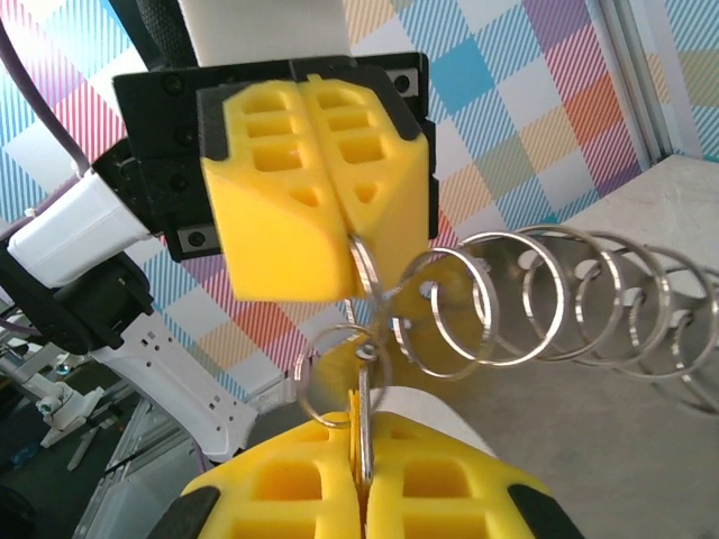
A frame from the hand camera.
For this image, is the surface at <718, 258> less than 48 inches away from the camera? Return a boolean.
true
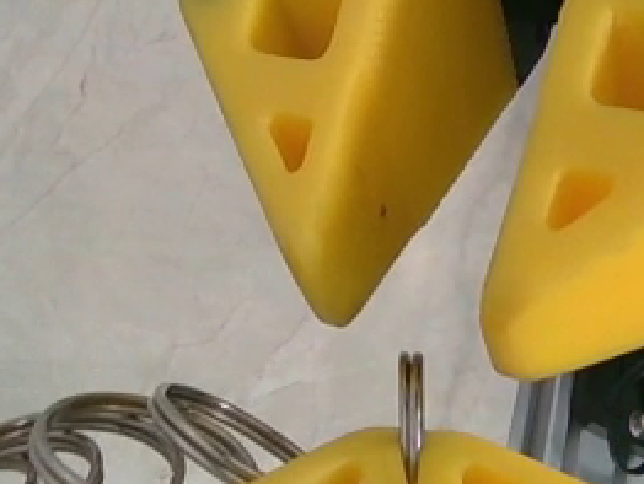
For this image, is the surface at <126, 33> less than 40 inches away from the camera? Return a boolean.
true
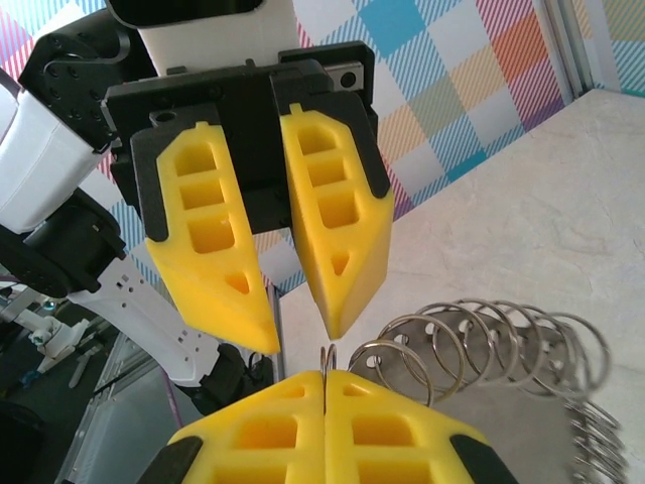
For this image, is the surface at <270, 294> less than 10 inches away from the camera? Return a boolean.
false
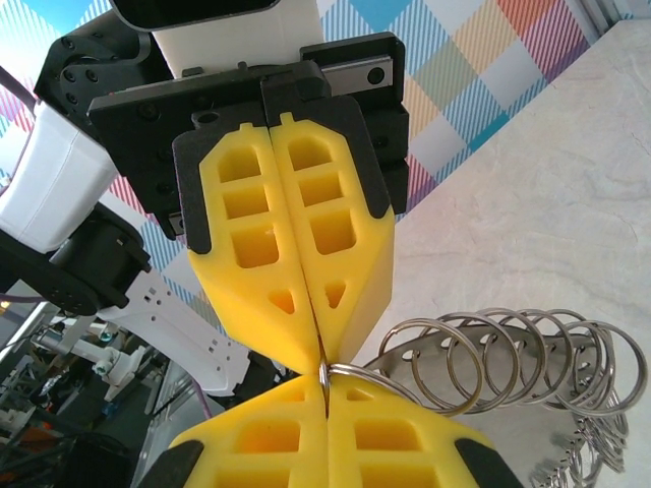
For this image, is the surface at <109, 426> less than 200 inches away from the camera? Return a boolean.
true
